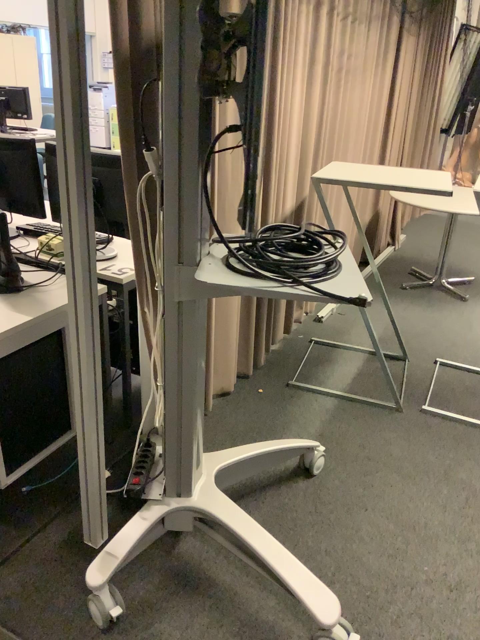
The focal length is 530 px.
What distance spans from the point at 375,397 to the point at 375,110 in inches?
94.0

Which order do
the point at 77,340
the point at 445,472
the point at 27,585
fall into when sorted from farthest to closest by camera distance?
the point at 445,472 > the point at 27,585 > the point at 77,340

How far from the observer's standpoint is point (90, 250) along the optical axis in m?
1.17

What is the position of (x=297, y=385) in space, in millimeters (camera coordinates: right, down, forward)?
(313, 386, 2846)

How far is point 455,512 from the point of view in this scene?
2029 millimetres

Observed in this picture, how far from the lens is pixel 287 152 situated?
270 cm

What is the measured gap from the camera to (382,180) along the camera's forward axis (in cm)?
244

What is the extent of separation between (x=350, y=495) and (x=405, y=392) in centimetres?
89

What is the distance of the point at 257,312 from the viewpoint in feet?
9.46

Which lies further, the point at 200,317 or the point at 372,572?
the point at 372,572

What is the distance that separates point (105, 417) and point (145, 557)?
0.78 m

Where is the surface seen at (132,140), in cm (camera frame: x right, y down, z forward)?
(-32, -51, 157)

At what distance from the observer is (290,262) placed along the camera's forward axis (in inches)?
55.4

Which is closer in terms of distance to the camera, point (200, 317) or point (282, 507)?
point (200, 317)

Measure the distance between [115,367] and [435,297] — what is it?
2.78m

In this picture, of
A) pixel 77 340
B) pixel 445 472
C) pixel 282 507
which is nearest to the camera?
pixel 77 340

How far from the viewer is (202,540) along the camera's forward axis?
1.83 metres

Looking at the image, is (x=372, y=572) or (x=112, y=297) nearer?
(x=372, y=572)

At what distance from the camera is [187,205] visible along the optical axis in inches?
52.5

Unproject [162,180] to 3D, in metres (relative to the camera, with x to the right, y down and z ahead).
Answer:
(-0.19, -0.33, 1.32)

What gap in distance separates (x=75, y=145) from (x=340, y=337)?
250cm

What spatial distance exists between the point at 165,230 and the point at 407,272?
367 cm

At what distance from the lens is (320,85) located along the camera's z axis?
2926 millimetres
